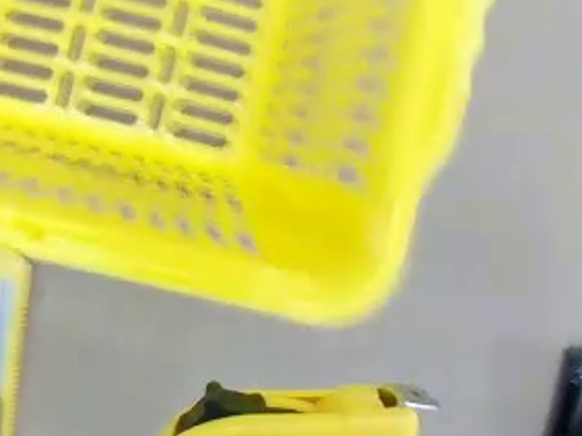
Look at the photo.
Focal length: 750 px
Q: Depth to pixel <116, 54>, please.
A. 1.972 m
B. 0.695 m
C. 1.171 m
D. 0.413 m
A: D.
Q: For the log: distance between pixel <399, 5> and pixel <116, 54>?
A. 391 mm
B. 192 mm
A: B.
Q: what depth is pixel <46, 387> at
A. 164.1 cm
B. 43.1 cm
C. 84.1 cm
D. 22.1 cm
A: B.
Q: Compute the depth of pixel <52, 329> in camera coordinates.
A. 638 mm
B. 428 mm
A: B.
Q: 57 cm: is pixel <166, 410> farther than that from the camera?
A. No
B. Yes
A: A.
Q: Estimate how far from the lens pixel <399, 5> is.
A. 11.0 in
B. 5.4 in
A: A.
